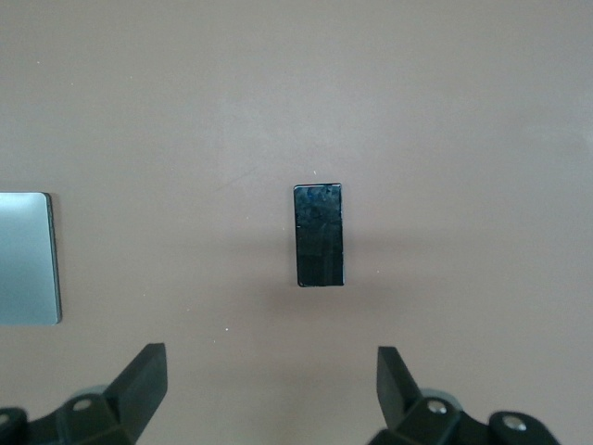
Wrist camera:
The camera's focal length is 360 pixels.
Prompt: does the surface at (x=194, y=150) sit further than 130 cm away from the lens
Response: no

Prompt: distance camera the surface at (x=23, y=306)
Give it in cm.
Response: It's 56.6 cm away.

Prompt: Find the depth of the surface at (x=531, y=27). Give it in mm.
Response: I'd say 509 mm.

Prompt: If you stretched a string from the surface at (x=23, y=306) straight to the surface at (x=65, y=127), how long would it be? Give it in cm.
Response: 29.2 cm

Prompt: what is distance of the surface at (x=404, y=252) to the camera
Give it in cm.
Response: Roughly 55.1 cm from the viewpoint.

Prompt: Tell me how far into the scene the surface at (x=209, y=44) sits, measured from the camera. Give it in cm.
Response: Maybe 52.0 cm.

